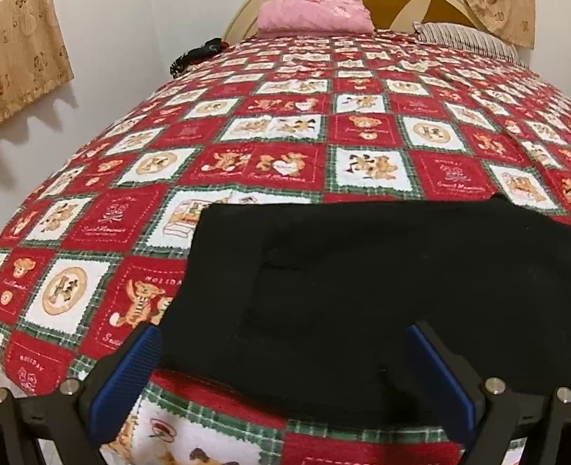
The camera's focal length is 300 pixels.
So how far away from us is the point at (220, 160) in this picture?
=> It's 12.8 in away.
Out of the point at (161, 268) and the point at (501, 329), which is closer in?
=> That's the point at (501, 329).
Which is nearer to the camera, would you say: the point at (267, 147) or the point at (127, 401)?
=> The point at (127, 401) sits closer.
